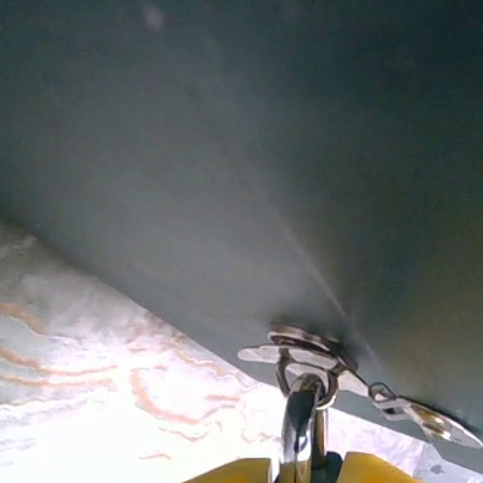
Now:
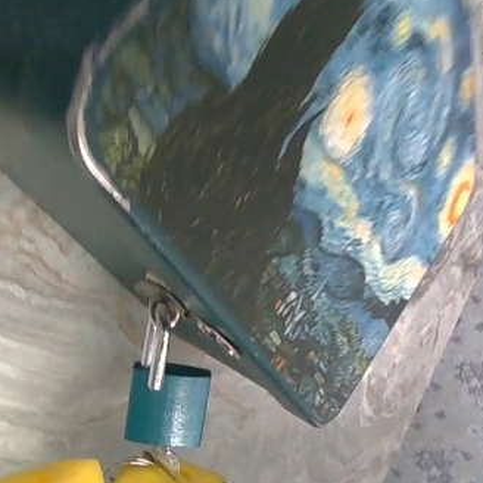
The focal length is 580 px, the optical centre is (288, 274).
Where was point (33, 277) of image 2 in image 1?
out of view
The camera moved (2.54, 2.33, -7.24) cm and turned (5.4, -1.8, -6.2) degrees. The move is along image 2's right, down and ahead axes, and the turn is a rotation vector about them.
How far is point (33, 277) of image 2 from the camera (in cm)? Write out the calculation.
Same point in image 1: out of view, so can't triangulate
Estimated depth: about 17.9 cm
